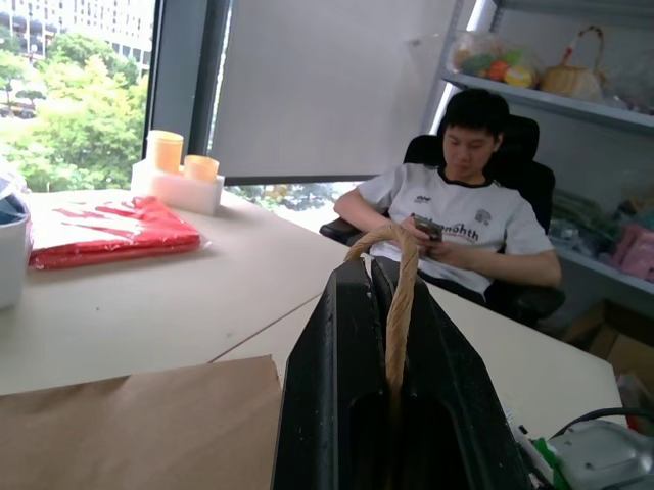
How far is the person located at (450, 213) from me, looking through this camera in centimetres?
118.9
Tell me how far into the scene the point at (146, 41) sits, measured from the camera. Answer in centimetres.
101.1
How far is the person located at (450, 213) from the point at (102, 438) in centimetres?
108.4
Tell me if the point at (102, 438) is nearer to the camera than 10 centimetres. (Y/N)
N
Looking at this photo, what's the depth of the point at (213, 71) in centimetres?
97.8
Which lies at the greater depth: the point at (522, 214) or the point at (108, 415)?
point at (522, 214)
